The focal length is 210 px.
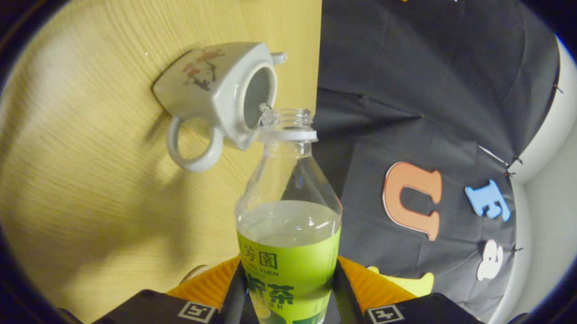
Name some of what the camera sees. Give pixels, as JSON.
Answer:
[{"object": "water bottle", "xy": [288, 234]}, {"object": "teapot", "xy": [215, 97]}]

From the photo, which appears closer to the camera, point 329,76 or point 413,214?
point 413,214

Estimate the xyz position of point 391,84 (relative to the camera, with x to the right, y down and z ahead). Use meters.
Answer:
(0.463, -0.407, 0.784)

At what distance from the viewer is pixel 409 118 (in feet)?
2.807

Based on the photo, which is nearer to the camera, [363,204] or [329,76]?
[363,204]

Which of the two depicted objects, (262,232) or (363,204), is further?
(363,204)

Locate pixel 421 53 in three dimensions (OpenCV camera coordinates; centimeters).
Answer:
(55.4, -53.1, 61.0)

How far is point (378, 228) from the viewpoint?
1.923ft

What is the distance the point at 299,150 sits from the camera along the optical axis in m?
0.108

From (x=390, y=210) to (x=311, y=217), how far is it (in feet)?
2.111

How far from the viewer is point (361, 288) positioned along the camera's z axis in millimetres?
85

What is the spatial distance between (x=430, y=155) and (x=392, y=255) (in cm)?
53.4

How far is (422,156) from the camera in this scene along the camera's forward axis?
75.5 centimetres

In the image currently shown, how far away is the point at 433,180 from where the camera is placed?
2.290 ft

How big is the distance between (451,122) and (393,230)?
0.732 metres

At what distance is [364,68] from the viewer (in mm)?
770

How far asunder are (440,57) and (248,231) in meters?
1.027

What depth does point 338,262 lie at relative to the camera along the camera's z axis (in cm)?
11.9
